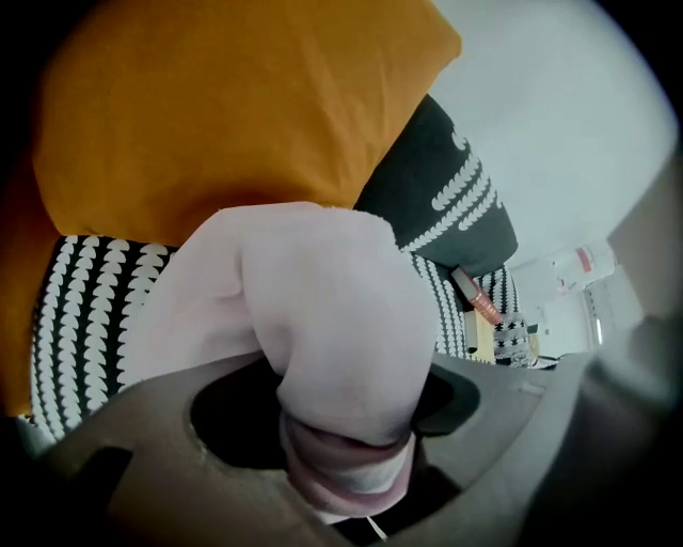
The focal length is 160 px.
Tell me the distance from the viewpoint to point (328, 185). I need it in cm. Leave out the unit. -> 14.9
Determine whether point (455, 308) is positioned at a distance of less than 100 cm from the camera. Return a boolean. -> true
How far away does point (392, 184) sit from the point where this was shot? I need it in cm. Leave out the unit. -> 27.9
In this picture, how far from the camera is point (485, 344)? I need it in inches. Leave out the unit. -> 17.5
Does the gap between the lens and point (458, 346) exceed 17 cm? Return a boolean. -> true
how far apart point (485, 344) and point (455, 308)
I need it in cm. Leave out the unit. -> 19.9
